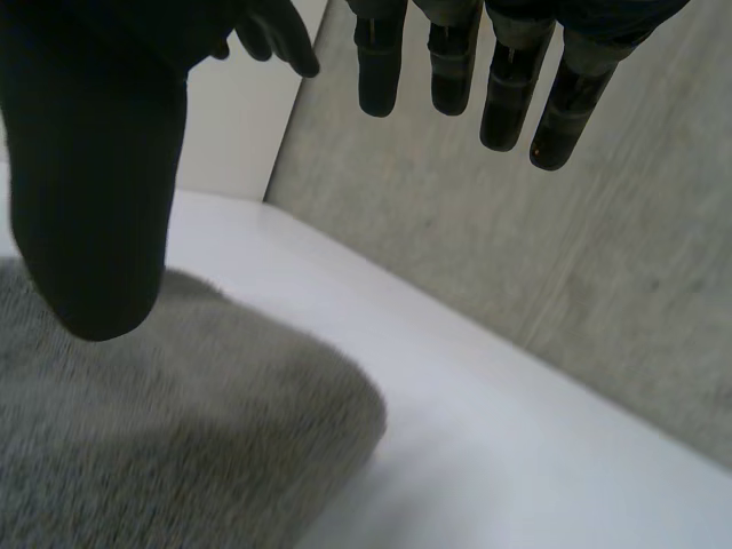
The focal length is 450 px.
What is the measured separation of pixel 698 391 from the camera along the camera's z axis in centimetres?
50.2

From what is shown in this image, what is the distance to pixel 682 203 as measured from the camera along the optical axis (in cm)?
51.0

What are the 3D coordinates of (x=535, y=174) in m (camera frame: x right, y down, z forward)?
(0.234, -0.130, 0.606)

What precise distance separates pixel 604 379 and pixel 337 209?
0.492 meters

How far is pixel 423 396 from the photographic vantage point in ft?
1.324

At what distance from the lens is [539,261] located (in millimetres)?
604

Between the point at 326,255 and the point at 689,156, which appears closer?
the point at 689,156

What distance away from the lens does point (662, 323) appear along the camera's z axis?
1.711 ft

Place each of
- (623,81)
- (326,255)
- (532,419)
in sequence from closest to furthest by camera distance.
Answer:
(532,419), (623,81), (326,255)

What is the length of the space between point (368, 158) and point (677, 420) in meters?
0.566

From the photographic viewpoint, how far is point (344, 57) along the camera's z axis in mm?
799

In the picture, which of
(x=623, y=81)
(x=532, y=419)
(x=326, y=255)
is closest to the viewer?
(x=532, y=419)

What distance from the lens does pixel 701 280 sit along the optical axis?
1.639 feet

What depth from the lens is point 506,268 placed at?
63.0 cm

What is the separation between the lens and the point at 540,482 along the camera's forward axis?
0.338m

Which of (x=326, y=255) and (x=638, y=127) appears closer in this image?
(x=638, y=127)

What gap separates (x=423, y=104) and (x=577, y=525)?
0.593m

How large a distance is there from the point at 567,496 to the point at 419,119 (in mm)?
561

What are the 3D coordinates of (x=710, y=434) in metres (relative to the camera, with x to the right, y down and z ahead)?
(0.387, 0.181, 0.495)

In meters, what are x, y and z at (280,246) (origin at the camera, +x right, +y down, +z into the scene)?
(-0.119, -0.036, 0.664)

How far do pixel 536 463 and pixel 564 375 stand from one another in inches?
9.88

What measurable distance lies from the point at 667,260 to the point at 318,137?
1.931ft
